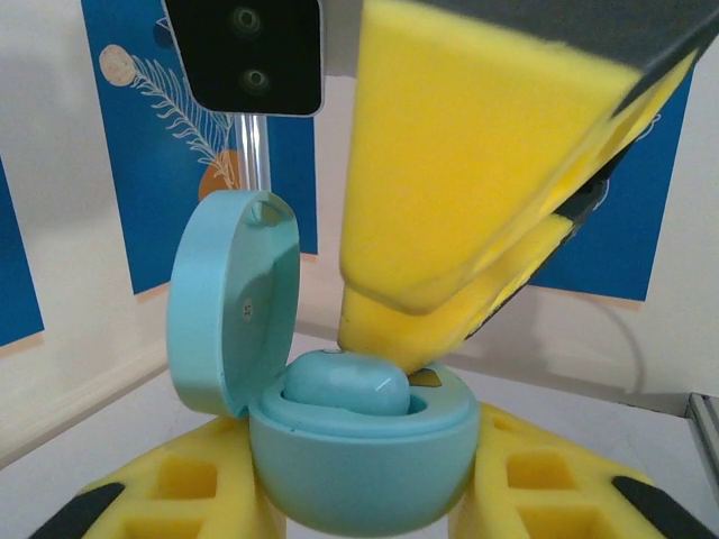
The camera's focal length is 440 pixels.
Prompt: How long is it, the light blue earbud? Use a full sentence.
Response: At full length, the light blue earbud measures close to 2.0 cm.

Prompt: Estimate the distance between the camera and the light blue charging case. Use a full sentence.
Response: The camera sees the light blue charging case at a depth of 5.9 cm.

Prompt: what's the real distance the light blue charging case @ x=360, y=462 to the light blue earbud @ x=343, y=387
Reply in plain English.
Response: Straight-line distance, the light blue charging case to the light blue earbud: 1.1 cm.

